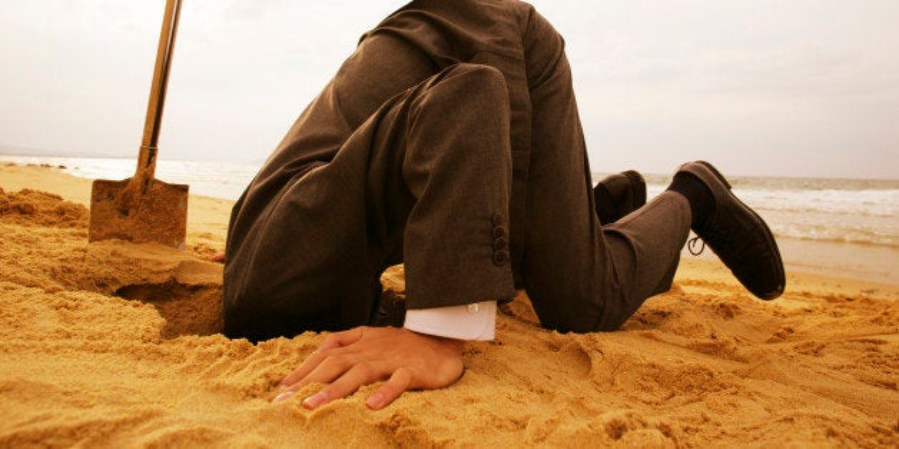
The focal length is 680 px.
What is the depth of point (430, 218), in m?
0.71
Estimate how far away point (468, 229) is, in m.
0.70
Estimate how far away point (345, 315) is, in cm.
84.2
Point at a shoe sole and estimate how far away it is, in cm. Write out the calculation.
Pixel: (760, 225)
Opposite edges: (703, 160), (785, 288)
Size in pixels = √((785 − 703)² + (288 − 160)²) = 152 px
Actual size ≈ 26.9 cm
Distance from the camera = focal length × actual size / size in pixels = 680 × 26.9 / 152 = 120.3 cm
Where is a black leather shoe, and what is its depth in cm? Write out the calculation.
Pixel: (739, 236)
Opposite edges: (693, 162), (776, 296)
Size in pixels = √((776 − 693)² + (296 − 162)²) = 158 px
Actual size ≈ 27.9 cm
Distance from the camera = focal length × actual size / size in pixels = 680 × 27.9 / 158 = 120.1 cm
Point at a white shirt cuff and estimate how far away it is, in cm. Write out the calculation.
Pixel: (455, 321)
Opposite edges: (402, 325), (496, 321)
Size in pixels = √((496 − 402)² + (325 − 321)²) = 94 px
Actual size ≈ 9.8 cm
Distance from the camera = focal length × actual size / size in pixels = 680 × 9.8 / 94 = 70.9 cm
